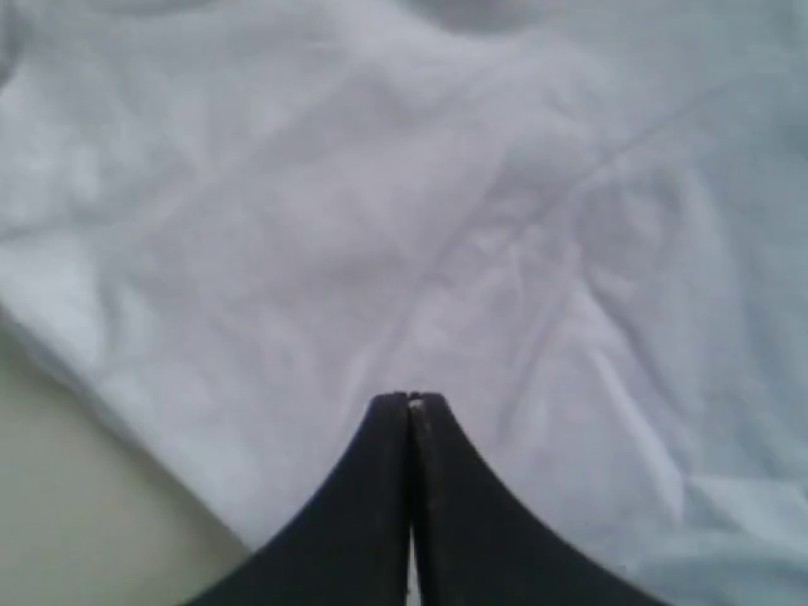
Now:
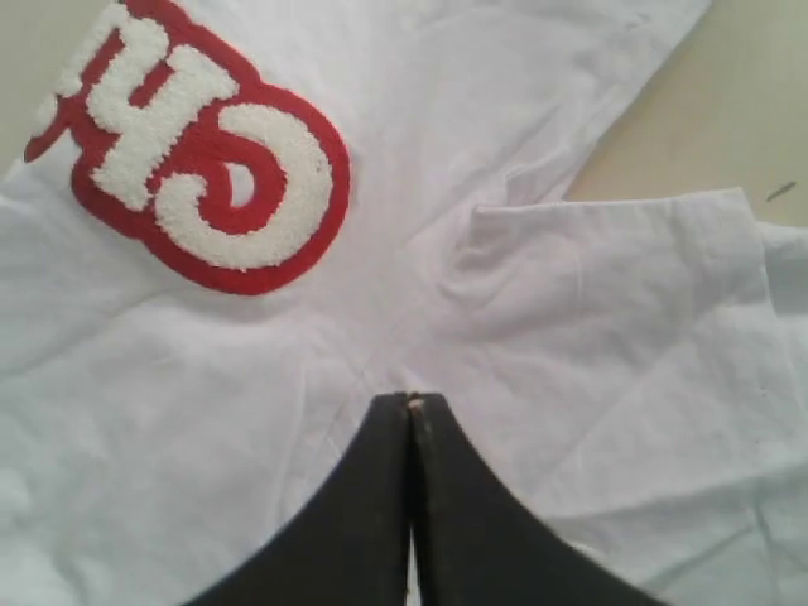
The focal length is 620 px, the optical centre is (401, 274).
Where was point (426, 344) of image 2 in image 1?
out of view
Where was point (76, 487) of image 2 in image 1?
out of view
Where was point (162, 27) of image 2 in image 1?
out of view
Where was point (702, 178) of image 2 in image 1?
out of view
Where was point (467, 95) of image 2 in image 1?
out of view
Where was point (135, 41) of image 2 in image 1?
out of view
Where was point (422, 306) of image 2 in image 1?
out of view
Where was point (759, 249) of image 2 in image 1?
out of view
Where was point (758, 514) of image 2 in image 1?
out of view
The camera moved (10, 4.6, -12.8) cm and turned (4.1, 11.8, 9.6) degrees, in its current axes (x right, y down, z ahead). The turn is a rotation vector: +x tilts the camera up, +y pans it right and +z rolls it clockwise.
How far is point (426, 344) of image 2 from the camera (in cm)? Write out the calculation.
Match in image 1: out of view, so can't triangulate
Depth by eye ≈ 26.1 cm
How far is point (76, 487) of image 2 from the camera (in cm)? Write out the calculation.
Match in image 1: out of view, so can't triangulate
Depth by eye ≈ 27.0 cm
